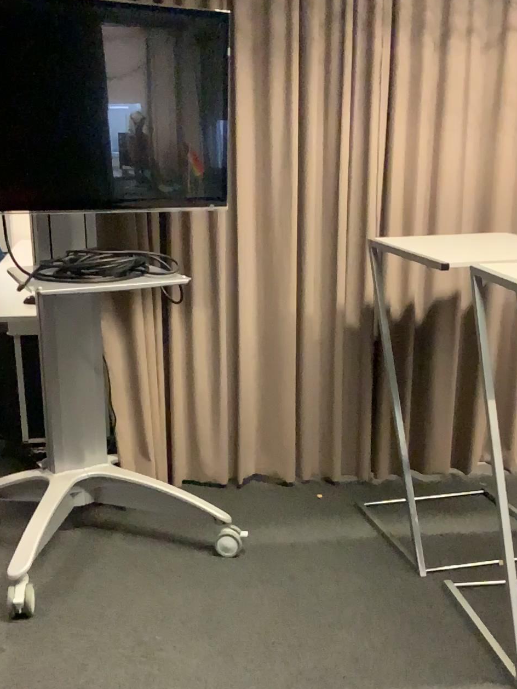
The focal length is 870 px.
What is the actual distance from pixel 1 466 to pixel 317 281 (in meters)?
1.62

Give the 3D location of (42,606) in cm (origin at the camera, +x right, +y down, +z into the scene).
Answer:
(-70, 84, 277)

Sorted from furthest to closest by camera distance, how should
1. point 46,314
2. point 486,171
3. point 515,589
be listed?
1. point 486,171
2. point 46,314
3. point 515,589

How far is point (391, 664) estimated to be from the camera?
2498 mm

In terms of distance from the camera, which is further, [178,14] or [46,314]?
[46,314]

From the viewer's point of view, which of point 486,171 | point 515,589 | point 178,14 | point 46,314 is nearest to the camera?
point 515,589

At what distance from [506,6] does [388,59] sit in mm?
504

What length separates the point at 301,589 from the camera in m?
2.92

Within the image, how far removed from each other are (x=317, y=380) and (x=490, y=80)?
137 cm

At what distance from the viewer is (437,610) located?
9.15 ft

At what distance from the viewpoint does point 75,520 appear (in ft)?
11.1

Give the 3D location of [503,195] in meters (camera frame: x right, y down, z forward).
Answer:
(0.99, -0.60, 3.59)

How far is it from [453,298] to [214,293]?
99 centimetres

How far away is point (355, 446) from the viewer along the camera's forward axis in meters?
3.83

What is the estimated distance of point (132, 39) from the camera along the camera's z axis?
2.90 m

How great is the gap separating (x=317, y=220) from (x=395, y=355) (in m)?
0.65

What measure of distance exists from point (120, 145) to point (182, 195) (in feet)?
0.91

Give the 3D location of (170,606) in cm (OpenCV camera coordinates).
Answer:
(-29, 85, 280)

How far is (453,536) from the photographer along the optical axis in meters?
3.28

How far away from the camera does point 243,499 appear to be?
3.61 meters

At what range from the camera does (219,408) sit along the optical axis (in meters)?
3.68
